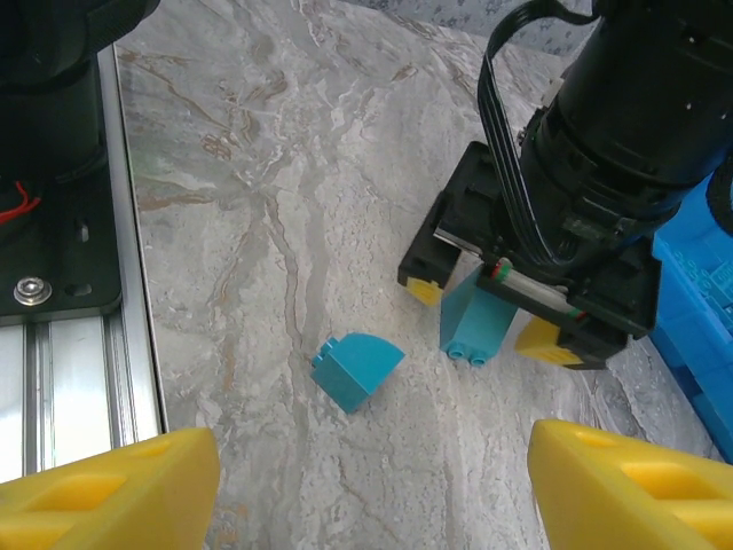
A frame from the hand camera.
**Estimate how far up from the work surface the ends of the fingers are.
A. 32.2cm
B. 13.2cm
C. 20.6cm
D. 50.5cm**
B.

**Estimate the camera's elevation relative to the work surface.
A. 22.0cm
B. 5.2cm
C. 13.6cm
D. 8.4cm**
A.

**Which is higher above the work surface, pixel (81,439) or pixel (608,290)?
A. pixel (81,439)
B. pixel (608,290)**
B.

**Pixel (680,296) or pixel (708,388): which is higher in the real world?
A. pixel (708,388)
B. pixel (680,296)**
B.

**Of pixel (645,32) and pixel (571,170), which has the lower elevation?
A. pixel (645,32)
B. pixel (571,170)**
B.

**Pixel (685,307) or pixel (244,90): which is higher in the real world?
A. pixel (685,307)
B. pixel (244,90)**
A.

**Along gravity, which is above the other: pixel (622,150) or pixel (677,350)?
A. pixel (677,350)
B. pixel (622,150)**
B.

